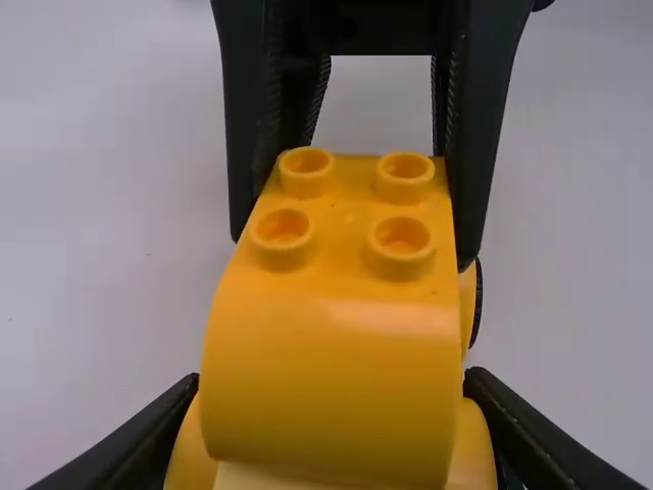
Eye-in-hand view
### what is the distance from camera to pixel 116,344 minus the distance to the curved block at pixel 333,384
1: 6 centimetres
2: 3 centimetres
1

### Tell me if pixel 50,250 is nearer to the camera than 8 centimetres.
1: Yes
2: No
2

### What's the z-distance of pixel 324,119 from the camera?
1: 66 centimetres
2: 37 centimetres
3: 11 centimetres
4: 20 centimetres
4

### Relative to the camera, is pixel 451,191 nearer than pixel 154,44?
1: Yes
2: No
1

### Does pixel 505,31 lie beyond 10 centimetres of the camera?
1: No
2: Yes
1

